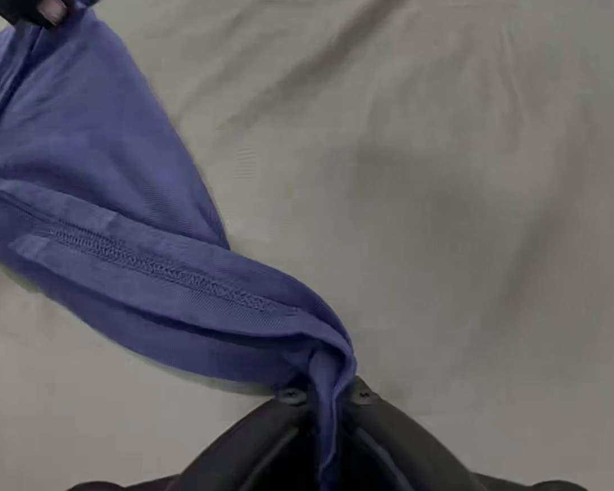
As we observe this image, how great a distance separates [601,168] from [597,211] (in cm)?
3.3

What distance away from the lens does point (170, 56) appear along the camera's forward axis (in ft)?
0.599

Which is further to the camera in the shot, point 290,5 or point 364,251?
point 290,5

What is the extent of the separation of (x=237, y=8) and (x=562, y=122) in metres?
0.244

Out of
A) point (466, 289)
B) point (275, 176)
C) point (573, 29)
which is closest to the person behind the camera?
point (466, 289)

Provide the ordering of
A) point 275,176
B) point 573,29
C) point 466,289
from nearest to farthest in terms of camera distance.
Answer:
point 466,289 < point 275,176 < point 573,29

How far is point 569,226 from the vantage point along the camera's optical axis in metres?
0.121

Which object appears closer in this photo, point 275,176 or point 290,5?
point 275,176

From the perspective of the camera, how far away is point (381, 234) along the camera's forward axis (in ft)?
0.415

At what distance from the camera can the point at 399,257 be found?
0.123 meters

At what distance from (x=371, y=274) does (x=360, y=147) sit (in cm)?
6.0

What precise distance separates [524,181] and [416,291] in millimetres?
81

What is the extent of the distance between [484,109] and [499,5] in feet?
0.528

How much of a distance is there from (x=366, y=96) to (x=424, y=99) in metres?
0.031

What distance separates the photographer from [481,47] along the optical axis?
16.9 cm

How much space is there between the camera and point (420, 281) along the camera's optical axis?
11.9 centimetres

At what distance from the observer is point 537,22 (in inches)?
7.36

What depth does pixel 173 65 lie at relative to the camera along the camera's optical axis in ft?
0.579

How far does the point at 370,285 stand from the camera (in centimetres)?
12.0

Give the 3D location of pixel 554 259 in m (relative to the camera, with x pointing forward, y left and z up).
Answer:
(0.116, -0.111, -0.007)

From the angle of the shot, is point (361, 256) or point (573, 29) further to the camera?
point (573, 29)

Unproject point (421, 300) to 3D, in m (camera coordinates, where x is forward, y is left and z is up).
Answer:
(0.116, -0.043, -0.021)

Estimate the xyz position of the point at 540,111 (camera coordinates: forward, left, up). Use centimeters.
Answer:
(14.6, -13.8, 8.0)
